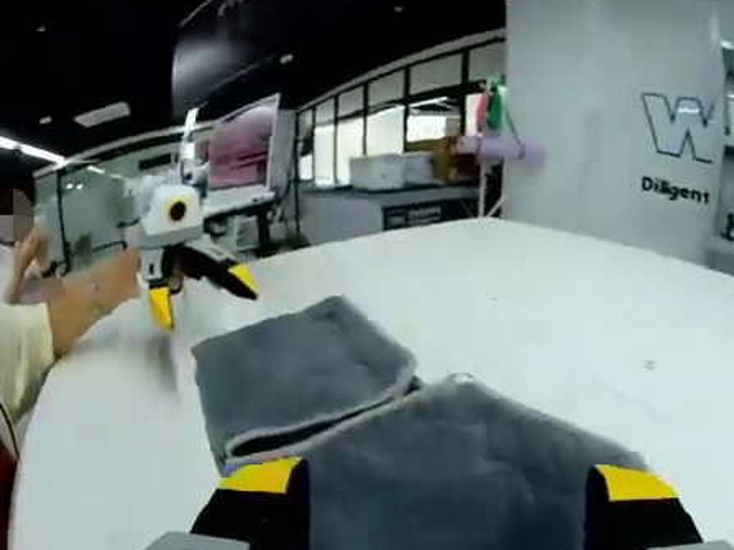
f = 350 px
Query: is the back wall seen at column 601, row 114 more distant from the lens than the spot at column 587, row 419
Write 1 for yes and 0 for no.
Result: 1
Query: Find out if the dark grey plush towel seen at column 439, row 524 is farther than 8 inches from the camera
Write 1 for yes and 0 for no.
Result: 0
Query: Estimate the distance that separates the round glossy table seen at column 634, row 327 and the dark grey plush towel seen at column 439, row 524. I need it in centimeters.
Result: Close to 36.3 centimeters.
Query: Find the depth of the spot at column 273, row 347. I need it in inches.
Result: I'd estimate 12.0 inches.
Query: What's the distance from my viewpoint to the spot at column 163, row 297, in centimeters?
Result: 30.0 centimeters, roughly.
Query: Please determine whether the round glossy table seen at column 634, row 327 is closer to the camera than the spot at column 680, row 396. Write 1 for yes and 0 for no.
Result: 0
